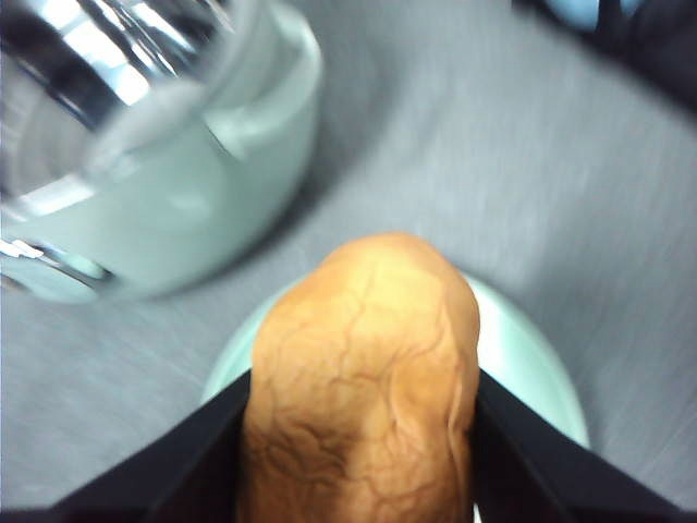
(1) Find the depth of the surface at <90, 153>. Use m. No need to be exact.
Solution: around 0.36 m
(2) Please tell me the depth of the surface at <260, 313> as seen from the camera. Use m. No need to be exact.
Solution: around 0.32 m
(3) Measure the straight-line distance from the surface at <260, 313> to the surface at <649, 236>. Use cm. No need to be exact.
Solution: around 24 cm
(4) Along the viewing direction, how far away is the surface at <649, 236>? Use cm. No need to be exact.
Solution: around 29 cm
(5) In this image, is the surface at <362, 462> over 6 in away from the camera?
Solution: no
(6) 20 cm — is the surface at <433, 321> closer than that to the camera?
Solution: yes
